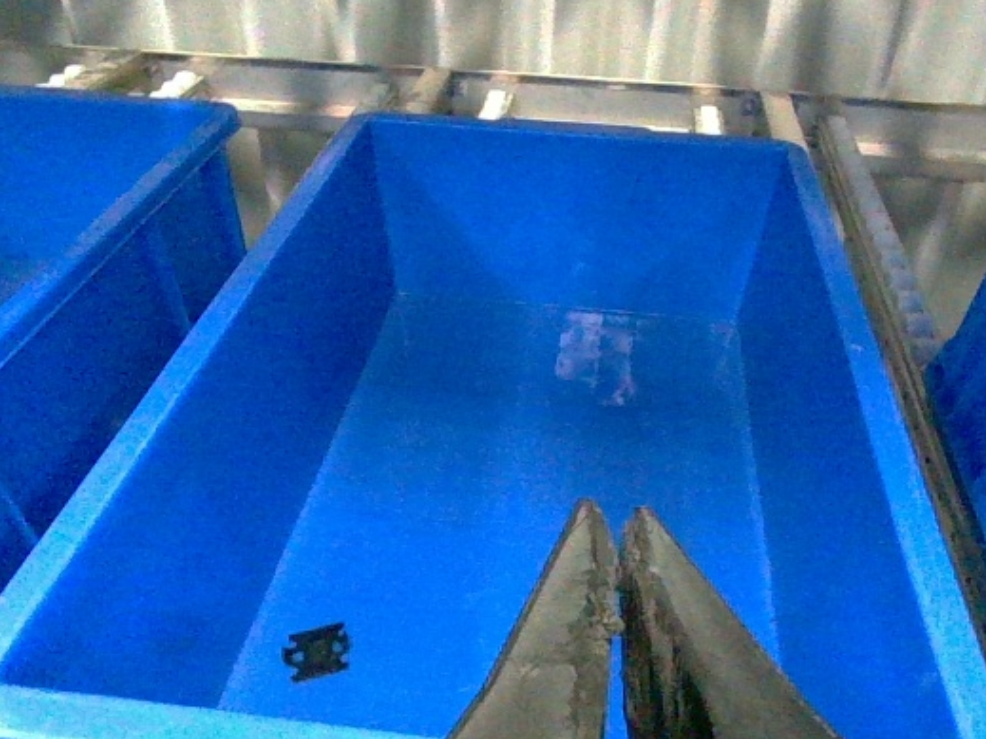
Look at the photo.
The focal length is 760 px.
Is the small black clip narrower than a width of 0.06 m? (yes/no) yes
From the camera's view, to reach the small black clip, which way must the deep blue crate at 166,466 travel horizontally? right
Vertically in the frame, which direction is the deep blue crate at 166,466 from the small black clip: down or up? up
